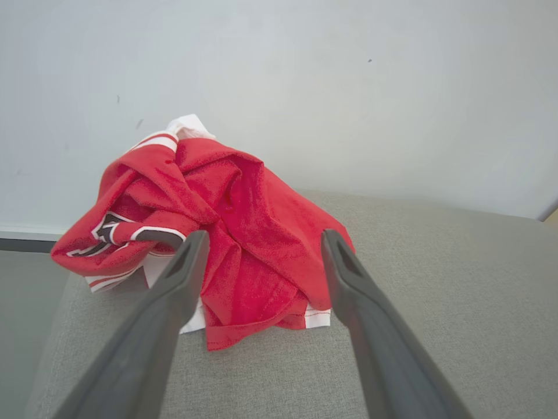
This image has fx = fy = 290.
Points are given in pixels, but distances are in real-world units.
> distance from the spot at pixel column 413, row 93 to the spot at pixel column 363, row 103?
It's about 9.0 cm.
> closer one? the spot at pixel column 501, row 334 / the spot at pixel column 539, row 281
It's the spot at pixel column 501, row 334.
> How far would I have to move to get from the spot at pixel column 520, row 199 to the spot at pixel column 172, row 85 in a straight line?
My estimate is 84.6 cm.
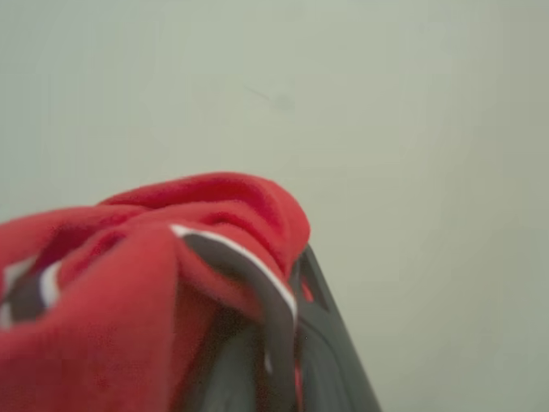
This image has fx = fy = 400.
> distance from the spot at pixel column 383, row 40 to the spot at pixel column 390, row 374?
It's about 49.8 cm.
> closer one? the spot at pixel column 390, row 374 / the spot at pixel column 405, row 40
It's the spot at pixel column 405, row 40.
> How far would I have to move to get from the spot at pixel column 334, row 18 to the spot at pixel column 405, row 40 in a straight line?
My estimate is 9.6 cm.
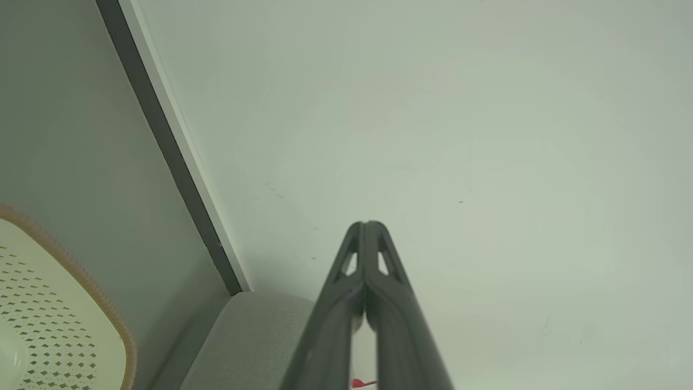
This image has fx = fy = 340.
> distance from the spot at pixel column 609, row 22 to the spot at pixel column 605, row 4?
It's about 2.3 cm.
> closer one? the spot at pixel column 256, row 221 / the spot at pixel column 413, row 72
It's the spot at pixel column 413, row 72.
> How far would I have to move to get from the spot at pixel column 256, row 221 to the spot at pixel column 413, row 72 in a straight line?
My estimate is 43.2 cm.
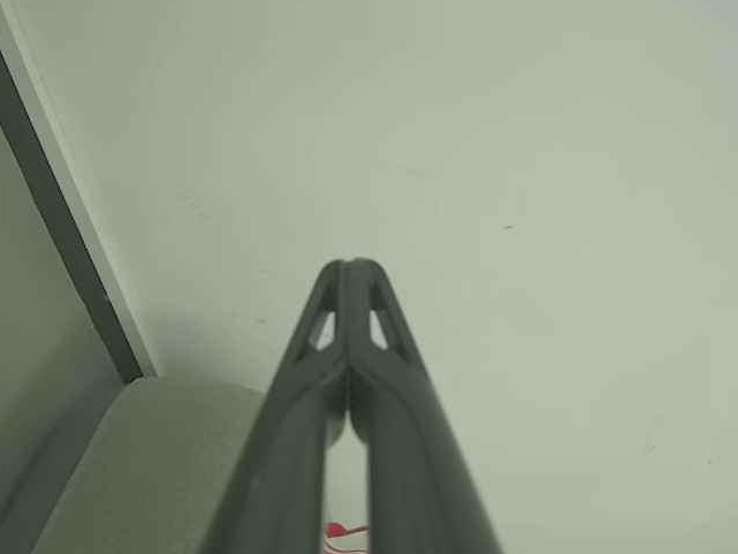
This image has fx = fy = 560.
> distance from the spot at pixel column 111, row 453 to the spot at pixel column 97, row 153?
It's about 34.9 cm.
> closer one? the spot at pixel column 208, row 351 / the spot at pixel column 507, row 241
It's the spot at pixel column 507, row 241.
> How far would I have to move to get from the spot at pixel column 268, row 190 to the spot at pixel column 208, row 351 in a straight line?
My estimate is 27.7 cm.
